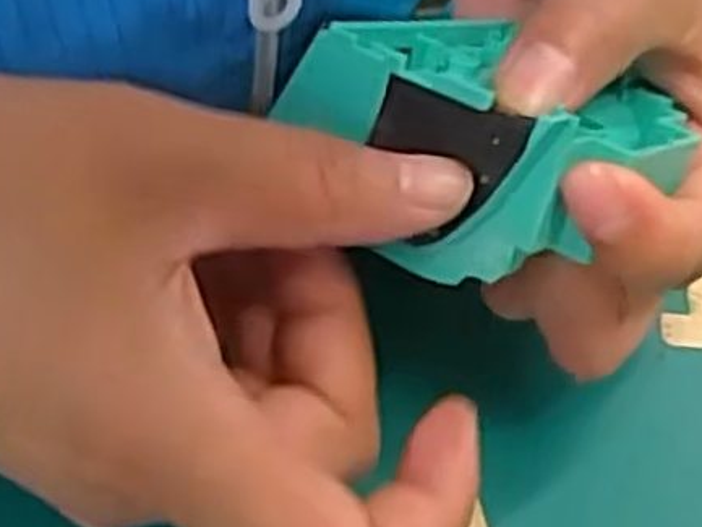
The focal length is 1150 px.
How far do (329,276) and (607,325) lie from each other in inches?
2.53

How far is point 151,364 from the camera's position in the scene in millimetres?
175

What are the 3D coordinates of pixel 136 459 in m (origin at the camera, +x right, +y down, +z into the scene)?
(-0.033, 0.030, 0.173)

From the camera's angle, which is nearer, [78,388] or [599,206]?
[78,388]

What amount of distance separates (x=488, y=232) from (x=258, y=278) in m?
0.045

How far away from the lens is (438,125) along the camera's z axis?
22.0 cm

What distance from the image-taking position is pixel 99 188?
0.591ft

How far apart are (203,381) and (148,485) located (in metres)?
0.018

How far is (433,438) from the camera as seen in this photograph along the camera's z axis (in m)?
0.208

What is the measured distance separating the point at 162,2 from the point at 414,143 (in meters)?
0.053

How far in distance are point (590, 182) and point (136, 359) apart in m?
0.090

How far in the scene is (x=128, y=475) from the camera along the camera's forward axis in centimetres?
17.4

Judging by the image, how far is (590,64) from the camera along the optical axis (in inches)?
8.50

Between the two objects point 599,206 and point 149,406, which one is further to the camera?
point 599,206

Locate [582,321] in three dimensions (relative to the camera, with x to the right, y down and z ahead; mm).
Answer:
(50, 13, 247)

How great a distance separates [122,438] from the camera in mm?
172

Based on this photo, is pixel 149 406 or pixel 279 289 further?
pixel 279 289

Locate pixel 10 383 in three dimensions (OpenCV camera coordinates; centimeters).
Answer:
(-5.1, 1.8, 17.0)

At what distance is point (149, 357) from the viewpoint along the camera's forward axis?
17.5cm

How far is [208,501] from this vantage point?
6.89 inches
